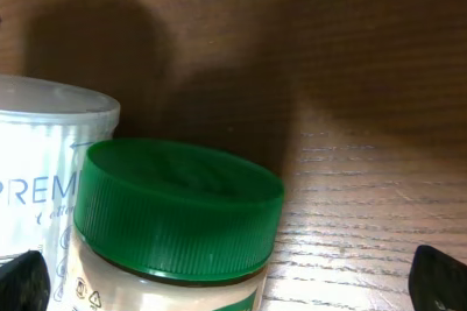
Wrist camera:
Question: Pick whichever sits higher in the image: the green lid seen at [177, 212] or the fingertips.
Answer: the green lid seen at [177, 212]

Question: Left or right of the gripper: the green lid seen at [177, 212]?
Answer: left

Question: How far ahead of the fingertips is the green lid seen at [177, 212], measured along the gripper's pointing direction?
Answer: 8 mm

